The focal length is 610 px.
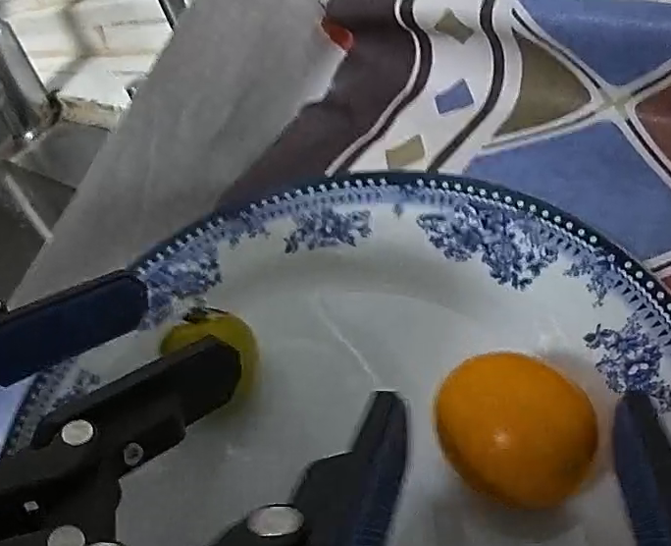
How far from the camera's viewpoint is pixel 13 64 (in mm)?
389

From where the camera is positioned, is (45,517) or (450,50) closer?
(45,517)

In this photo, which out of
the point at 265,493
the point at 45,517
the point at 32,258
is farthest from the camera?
the point at 32,258

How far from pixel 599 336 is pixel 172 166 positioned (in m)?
0.162

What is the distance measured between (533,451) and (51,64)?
0.526 metres

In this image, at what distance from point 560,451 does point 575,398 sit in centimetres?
1.2

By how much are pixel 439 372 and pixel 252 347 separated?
0.175ft

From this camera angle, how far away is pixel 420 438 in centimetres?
14.4

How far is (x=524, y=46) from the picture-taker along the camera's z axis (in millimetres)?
204

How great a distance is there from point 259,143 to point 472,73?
9.1cm

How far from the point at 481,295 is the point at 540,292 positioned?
16mm

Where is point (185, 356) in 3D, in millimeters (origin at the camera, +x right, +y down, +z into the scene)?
(-35, 19, 135)

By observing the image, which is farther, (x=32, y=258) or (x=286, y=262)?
(x=32, y=258)

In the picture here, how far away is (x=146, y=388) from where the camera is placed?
0.416 feet

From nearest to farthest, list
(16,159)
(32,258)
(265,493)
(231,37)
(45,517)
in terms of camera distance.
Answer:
(45,517) < (265,493) < (231,37) < (32,258) < (16,159)

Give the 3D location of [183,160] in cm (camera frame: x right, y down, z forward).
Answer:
(-5.9, -4.1, 22.4)

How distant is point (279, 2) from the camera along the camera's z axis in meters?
0.232

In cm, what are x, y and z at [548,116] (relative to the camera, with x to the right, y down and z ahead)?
(7.8, -5.9, 20.9)

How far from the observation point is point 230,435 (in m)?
0.166

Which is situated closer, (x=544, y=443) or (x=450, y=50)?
(x=544, y=443)

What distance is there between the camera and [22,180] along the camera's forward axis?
1.287 feet

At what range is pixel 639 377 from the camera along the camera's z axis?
0.125 meters

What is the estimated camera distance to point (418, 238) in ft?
0.590
